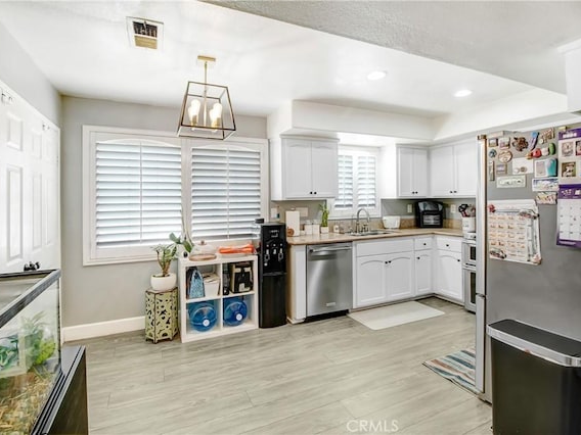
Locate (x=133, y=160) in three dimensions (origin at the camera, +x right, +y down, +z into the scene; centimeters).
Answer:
(-172, -62, 328)

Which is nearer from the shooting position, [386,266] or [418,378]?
[418,378]

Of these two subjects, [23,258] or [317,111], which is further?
[317,111]

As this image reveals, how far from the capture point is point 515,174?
1858mm

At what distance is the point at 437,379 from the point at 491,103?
304 centimetres

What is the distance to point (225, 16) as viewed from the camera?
1823 millimetres

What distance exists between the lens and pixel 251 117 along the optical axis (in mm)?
3854

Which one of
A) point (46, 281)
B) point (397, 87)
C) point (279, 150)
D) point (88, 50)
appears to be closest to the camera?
point (46, 281)

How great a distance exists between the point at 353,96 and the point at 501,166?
1.80 metres

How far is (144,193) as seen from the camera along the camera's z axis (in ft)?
10.8

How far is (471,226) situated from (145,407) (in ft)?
13.2

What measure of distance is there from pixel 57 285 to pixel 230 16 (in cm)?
173

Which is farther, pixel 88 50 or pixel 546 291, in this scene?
pixel 88 50

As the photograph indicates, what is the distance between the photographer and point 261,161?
3.90 meters

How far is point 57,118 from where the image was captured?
2.90 m

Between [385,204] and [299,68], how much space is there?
2917 millimetres

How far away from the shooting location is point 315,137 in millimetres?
3882

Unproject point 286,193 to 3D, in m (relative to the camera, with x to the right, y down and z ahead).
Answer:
(-0.05, -0.29, 3.72)

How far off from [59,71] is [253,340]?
9.81 ft

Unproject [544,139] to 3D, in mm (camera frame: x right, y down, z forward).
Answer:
(1375, -425, 1708)

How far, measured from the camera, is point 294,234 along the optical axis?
13.0 feet

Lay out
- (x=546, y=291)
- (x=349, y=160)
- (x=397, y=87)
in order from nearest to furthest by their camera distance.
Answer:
(x=546, y=291), (x=397, y=87), (x=349, y=160)

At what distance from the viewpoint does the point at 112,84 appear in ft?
9.08
